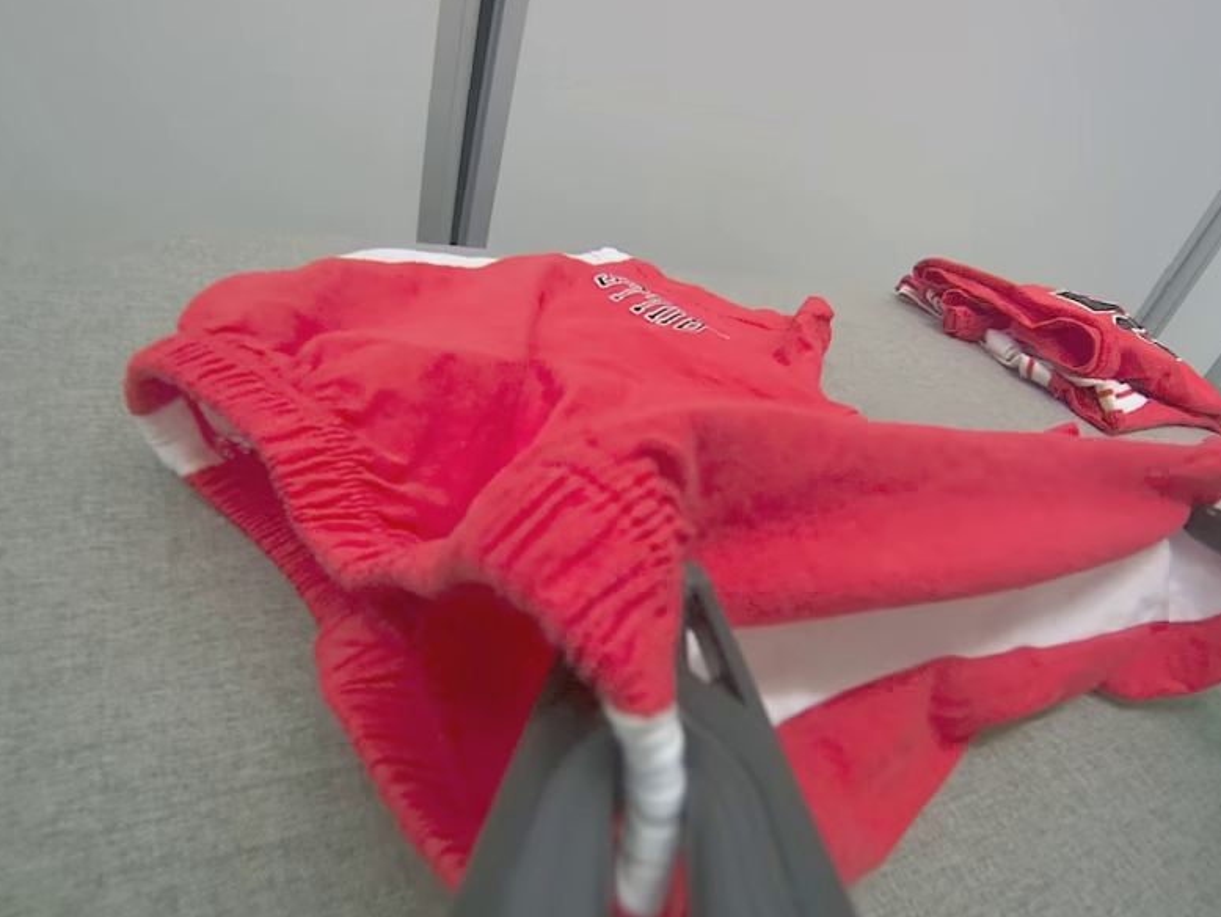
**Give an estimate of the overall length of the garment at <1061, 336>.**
20.9 centimetres

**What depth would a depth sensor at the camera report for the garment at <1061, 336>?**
45.6 centimetres

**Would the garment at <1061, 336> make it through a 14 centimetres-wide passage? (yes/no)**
yes

